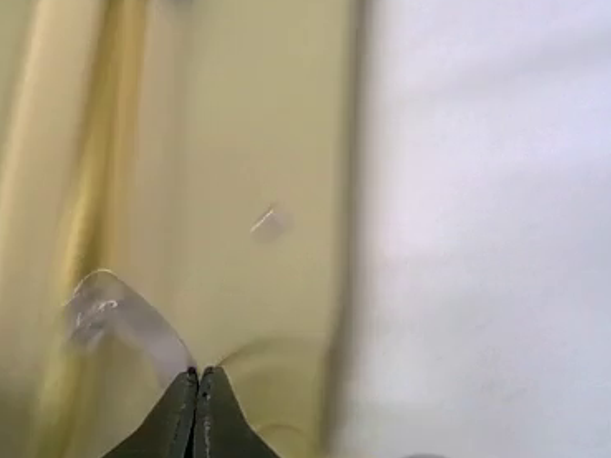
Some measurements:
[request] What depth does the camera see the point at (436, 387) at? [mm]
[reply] 210 millimetres.
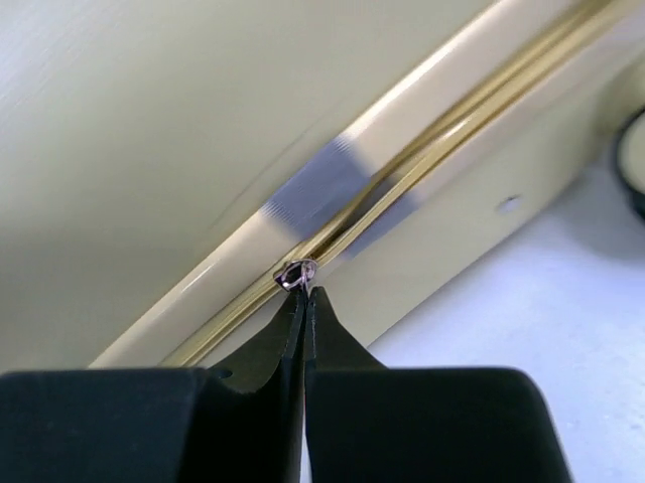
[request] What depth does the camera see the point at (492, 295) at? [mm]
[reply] 212 millimetres.
